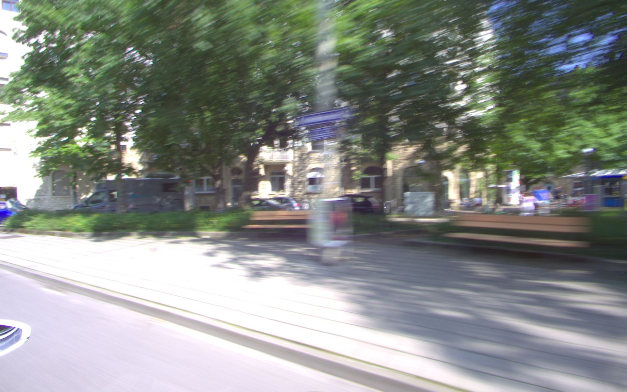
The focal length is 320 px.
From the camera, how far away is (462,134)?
408 inches

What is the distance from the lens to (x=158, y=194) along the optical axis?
1823 cm

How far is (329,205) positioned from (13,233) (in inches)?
595

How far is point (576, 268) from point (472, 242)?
173 centimetres

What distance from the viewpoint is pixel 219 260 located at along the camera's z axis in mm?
6983

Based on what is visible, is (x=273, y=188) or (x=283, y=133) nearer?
(x=283, y=133)

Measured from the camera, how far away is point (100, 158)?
1414cm

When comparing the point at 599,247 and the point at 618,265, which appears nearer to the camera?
the point at 618,265

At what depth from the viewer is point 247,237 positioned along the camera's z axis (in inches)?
397

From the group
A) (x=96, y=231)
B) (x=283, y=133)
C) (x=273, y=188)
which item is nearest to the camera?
(x=96, y=231)

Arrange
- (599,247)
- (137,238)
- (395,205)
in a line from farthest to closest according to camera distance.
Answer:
(395,205)
(137,238)
(599,247)

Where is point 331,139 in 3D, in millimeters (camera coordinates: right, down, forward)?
(328, -1141, 6094)

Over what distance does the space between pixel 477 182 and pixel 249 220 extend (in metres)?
24.7

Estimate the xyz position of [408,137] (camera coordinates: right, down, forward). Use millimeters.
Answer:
(2770, -1811, 9389)

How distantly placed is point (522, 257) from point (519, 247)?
0.36 m

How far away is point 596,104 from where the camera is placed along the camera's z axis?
5.94 meters

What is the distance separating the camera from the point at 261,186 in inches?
1155

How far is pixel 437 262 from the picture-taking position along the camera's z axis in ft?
20.6

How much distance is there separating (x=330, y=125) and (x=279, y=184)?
24333mm

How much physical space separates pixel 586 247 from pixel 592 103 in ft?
8.49

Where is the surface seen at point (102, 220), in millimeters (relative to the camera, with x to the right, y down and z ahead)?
(-7670, 633, 11613)

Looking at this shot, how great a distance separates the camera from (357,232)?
30.7ft

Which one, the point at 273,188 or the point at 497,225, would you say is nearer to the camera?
the point at 497,225
